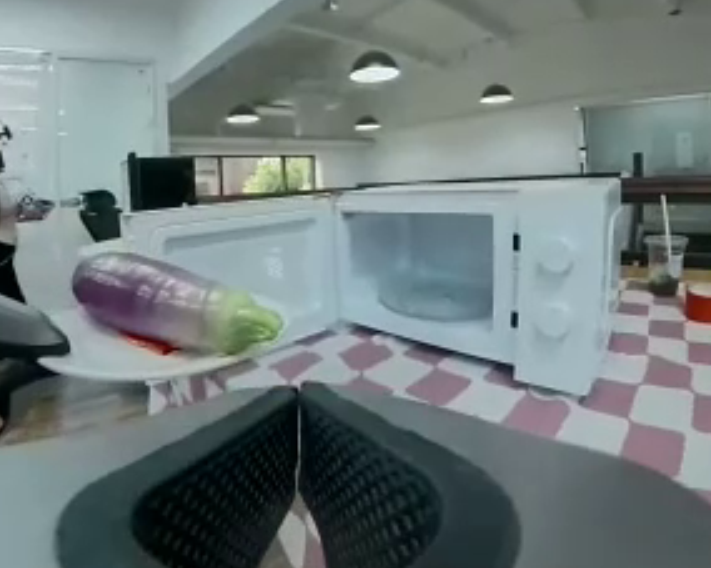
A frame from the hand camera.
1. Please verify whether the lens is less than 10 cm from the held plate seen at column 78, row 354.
No
